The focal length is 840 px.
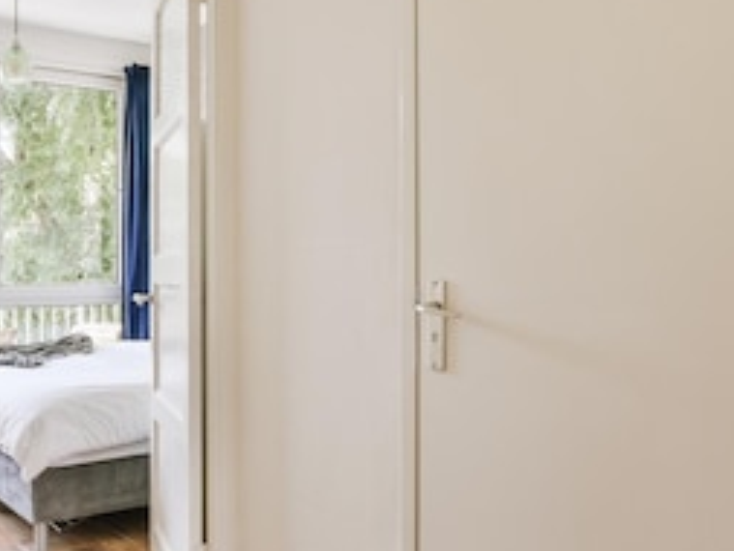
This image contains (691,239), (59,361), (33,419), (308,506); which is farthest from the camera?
(59,361)

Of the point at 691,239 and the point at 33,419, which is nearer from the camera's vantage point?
the point at 691,239

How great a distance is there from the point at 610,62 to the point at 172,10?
60.5 inches

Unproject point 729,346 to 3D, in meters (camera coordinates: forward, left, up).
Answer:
(1.26, -0.48, -0.10)

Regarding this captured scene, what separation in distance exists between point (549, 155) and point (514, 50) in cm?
20

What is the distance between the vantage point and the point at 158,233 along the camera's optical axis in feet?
8.85

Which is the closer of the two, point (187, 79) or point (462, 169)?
point (462, 169)

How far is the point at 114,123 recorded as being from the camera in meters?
5.92

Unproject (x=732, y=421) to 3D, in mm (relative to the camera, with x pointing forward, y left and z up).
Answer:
(1258, -489, -202)

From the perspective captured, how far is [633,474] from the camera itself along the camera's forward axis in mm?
1365

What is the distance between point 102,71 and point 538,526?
5.15 metres

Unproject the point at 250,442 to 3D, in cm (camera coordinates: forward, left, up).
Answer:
(213, 30, -43)

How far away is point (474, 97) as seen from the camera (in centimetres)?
159

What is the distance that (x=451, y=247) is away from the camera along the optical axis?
1.63 metres

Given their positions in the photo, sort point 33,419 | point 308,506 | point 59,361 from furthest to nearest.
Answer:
point 59,361 → point 33,419 → point 308,506

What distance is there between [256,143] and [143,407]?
1.70 m

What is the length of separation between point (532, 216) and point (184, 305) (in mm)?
1072

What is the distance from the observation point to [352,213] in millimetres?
1837

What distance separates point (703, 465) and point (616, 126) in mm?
517

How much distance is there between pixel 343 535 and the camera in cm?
187

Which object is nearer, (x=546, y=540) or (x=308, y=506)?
(x=546, y=540)

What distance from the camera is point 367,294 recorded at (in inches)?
71.1

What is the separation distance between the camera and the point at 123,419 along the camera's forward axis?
3.31 m
